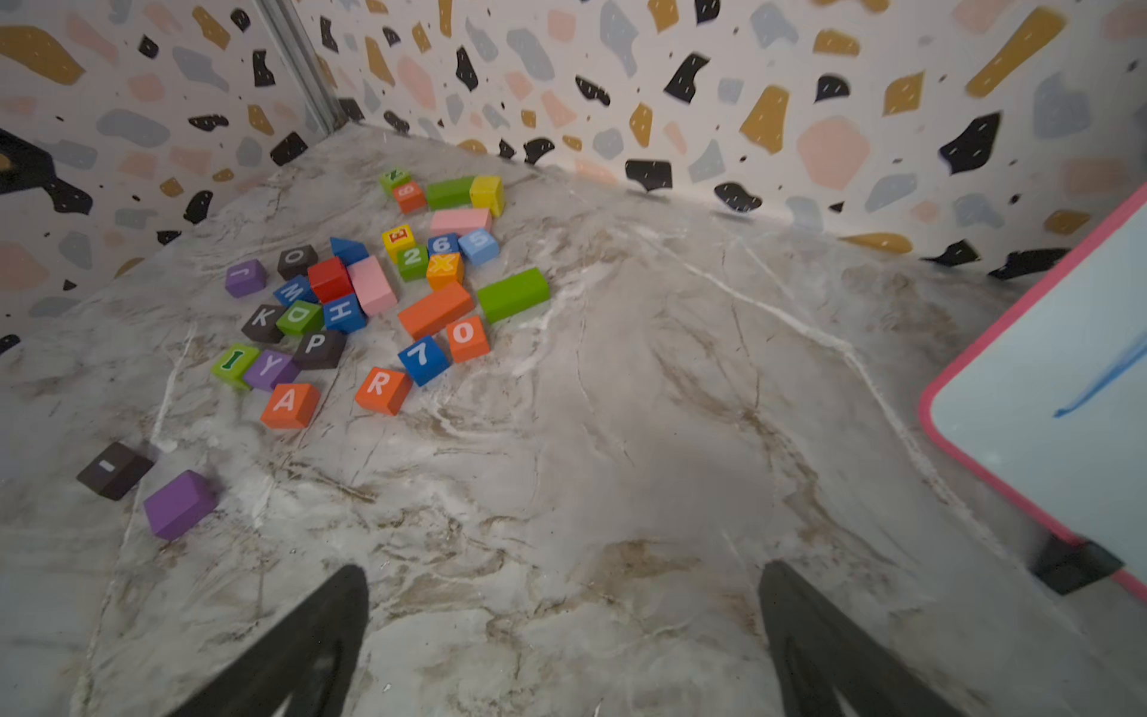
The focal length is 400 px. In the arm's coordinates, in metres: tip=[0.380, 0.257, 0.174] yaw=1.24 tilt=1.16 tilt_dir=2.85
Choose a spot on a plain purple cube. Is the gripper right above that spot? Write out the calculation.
Plain purple cube: pixel (181, 503)
Where the gripper would land: (596, 658)
Gap right in the picture ~ -0.272 m
Gap up in the picture ~ 0.077 m
Picture right, in the arm's axes = (cos(yaw), sin(yaw)) = (cos(1.24), sin(1.24)) = (0.325, 0.946)
Picture up, in the arm's axes = (-sin(yaw), cos(yaw)) = (-0.946, 0.325)
Move = gap right * picture right + gap up * picture up = -0.272 * (0.325, 0.946) + 0.077 * (-0.946, 0.325) = (-0.161, -0.232) m
Target = tip + move = (0.380, 0.257) + (-0.161, -0.232) = (0.219, 0.025) m
Length of the move = sqrt((-0.161)**2 + (-0.232)**2) = 0.282 m
Lined up (within 0.02 m)? 0.282 >= 0.02, so no
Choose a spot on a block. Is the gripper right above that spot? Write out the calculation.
Block: pixel (520, 292)
Where the gripper would land: (596, 658)
Gap right in the picture ~ -0.055 m
Gap up in the picture ~ 0.242 m
Picture right, in the arm's axes = (cos(yaw), sin(yaw)) = (cos(1.24), sin(1.24)) = (0.325, 0.946)
Picture up, in the arm's axes = (-sin(yaw), cos(yaw)) = (-0.946, 0.325)
Move = gap right * picture right + gap up * picture up = -0.055 * (0.325, 0.946) + 0.242 * (-0.946, 0.325) = (-0.247, 0.027) m
Target = tip + move = (0.380, 0.257) + (-0.247, 0.027) = (0.133, 0.284) m
Length of the move = sqrt((-0.247)**2 + 0.027**2) = 0.248 m
Lined up (within 0.02 m)? 0.248 >= 0.02, so no
